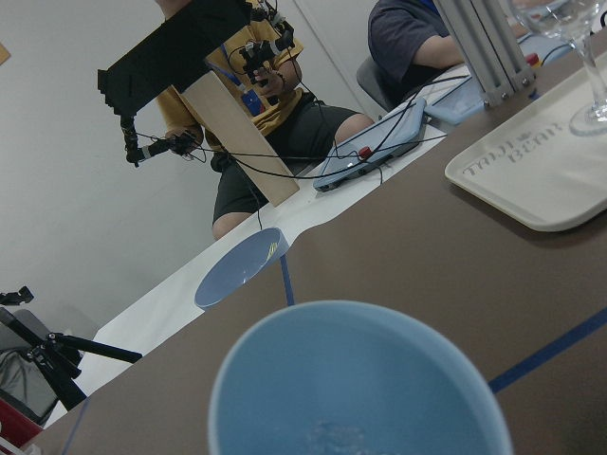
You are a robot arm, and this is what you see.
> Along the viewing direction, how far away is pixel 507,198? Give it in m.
0.422
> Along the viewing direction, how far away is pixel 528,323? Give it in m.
0.302
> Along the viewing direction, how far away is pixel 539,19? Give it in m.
0.383
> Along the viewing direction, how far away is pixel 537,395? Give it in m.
0.260
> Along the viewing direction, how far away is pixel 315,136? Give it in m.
1.444
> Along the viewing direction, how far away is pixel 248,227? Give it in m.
1.256
